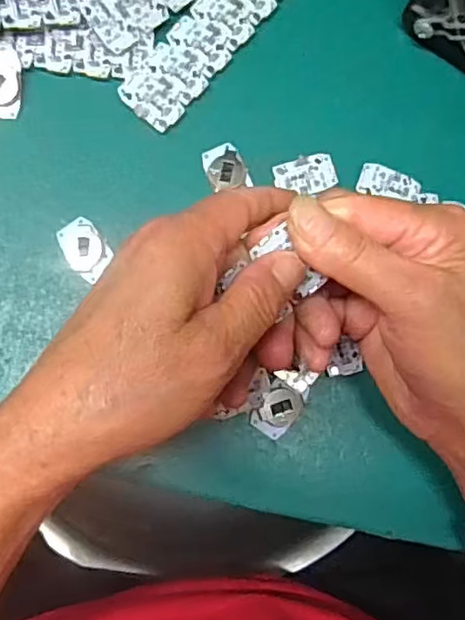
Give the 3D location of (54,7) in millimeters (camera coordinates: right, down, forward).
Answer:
(-83, -141, 293)

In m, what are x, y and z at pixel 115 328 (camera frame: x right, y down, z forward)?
(-0.036, 0.006, 0.193)

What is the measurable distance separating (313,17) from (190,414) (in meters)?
0.219

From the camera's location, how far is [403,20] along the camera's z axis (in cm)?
30.9

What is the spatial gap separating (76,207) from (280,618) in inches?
9.93

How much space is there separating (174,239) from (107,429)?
62 millimetres

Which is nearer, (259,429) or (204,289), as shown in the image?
(204,289)

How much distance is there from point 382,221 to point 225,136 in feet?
0.347

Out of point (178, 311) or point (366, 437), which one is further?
point (366, 437)

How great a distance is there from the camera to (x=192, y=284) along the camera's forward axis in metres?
0.197

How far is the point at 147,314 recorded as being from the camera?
0.192 meters

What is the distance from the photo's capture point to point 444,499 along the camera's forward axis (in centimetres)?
28.6

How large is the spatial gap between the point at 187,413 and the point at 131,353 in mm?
26

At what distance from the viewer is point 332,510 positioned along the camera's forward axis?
0.939 feet

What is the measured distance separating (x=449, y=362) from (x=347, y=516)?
0.363ft

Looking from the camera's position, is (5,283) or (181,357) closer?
(181,357)

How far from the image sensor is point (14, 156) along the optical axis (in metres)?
0.293

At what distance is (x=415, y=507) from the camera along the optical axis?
0.287 m

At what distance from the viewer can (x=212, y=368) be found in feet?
0.640

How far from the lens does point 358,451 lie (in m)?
0.289

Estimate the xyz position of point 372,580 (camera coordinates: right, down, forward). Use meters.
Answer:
(0.108, 0.209, 0.476)
